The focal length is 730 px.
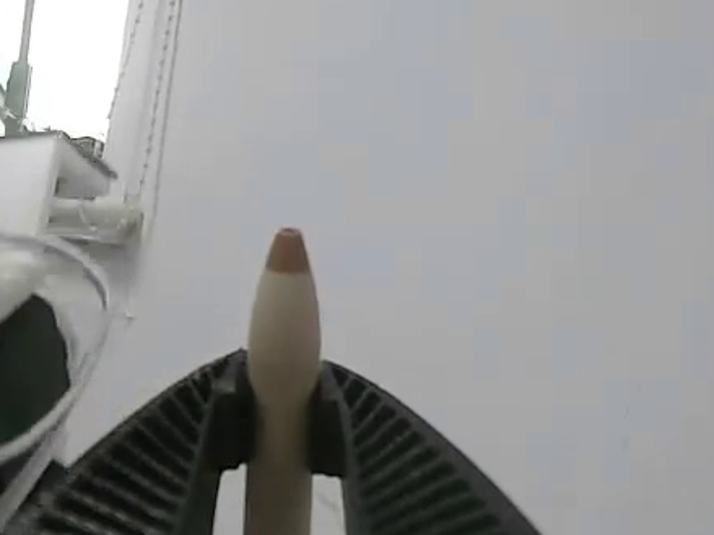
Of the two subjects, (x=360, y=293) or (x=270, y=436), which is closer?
(x=270, y=436)

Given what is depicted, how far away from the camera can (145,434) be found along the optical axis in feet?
0.328

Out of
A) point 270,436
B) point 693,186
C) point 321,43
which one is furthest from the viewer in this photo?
point 321,43

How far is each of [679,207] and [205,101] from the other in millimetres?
341

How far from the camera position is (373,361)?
44.7 centimetres

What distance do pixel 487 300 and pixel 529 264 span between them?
31 millimetres

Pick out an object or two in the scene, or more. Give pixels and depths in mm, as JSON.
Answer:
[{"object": "white wall", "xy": [578, 158], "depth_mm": 398}, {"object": "beige pencil", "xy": [283, 369], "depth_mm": 120}]

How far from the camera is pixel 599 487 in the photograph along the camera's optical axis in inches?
15.08

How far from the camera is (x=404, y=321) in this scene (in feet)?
1.443

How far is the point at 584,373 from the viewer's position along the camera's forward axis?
0.388m

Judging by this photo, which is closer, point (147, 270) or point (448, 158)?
point (448, 158)

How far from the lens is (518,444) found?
40.3 centimetres

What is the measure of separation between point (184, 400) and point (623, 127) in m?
0.337

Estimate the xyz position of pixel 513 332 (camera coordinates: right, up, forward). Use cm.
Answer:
(8.5, -3.5, 40.8)

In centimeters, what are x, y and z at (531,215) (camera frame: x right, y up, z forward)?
(9.6, 2.9, 40.7)

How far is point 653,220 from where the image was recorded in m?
0.377

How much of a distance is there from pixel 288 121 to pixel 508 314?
0.205 meters

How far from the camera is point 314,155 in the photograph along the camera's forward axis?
0.486m
